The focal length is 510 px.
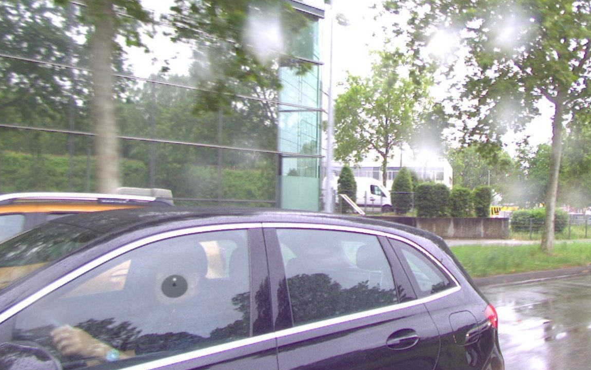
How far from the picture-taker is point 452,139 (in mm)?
19055

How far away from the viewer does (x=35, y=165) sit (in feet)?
53.7

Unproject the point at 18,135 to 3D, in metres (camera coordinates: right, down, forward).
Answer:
(-8.18, -1.37, 16.16)

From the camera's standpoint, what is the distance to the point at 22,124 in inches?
638

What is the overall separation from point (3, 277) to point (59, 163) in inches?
595

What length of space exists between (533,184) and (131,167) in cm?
3795

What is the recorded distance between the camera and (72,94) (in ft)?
85.4

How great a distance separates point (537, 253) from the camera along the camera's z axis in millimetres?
16640

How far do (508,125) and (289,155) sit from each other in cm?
952

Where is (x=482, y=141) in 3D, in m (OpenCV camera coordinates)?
(7.76, -1.76, 20.55)

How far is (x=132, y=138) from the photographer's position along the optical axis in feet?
58.9

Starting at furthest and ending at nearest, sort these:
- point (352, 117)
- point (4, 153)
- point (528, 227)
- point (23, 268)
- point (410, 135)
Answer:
1. point (410, 135)
2. point (352, 117)
3. point (528, 227)
4. point (4, 153)
5. point (23, 268)

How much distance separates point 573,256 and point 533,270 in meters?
5.18

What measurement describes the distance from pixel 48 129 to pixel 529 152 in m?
42.9

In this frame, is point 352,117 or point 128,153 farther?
point 352,117

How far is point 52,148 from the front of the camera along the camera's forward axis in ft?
54.6

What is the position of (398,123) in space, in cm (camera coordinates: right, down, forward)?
(793, -449, 3831)

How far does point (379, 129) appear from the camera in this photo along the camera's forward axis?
140ft

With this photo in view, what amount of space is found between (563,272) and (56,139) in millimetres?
15552

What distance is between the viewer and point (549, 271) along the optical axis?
13012 mm

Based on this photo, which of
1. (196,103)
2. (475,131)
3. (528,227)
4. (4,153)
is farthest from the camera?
(528,227)

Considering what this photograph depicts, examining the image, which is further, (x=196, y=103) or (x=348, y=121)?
(x=348, y=121)

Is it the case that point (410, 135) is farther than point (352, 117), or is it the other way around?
point (410, 135)
